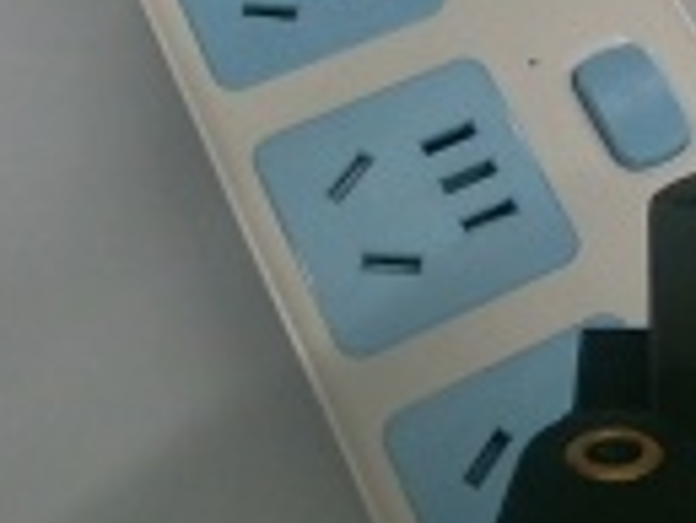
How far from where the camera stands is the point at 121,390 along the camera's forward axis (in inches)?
7.42

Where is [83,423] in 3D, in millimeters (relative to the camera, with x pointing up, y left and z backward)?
(-23, 37, -188)

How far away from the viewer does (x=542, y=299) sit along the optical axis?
6.05 inches

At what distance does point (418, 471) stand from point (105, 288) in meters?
0.068

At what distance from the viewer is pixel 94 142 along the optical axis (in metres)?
0.203

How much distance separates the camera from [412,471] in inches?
5.84

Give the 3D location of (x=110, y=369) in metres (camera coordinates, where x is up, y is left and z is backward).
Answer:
(-0.016, 0.034, -0.190)

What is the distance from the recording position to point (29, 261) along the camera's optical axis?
0.648ft

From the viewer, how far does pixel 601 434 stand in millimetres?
72

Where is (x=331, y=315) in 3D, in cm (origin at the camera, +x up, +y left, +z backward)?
(-0.7, 0.1, -15.6)

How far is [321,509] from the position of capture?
0.178 m

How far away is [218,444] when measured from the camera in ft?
0.603

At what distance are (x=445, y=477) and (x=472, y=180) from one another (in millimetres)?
40

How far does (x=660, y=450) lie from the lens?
0.229ft
